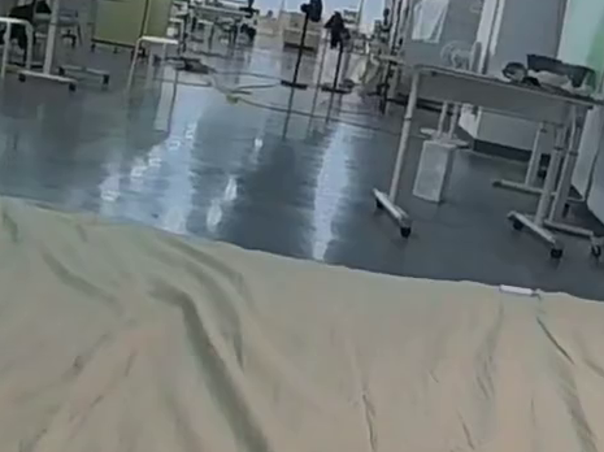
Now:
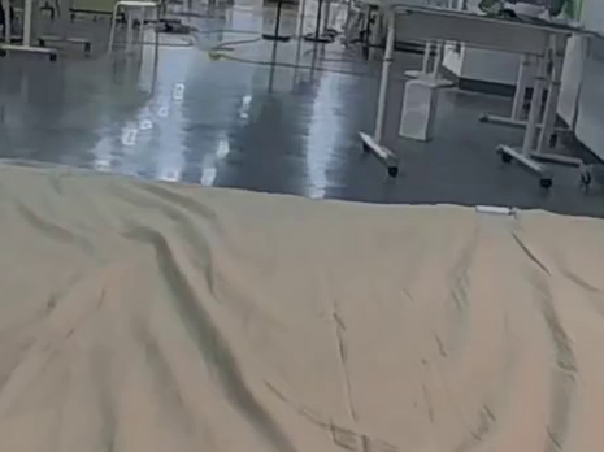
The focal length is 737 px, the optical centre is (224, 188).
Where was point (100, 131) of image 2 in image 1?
[111, 167]
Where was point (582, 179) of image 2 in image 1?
[592, 252]
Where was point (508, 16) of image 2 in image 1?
[531, 84]
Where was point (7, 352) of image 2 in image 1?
[33, 416]
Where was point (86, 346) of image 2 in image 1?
[114, 415]
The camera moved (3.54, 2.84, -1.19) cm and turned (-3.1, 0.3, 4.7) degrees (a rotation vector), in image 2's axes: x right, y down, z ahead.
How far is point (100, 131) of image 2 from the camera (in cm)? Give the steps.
Same point in image 1: (111, 167)
Lens distortion: small
Without the rotation = (111, 167) rotated by (3.1, -0.3, -4.7) degrees = (104, 137)
Parallax in y = 137 − 131 = 6 px, too small to triangulate
Depth ≈ 361.3 cm
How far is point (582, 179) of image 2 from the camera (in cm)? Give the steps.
Same point in image 1: (592, 252)
Lens distortion: too large to triangulate
Depth ≈ 335.5 cm
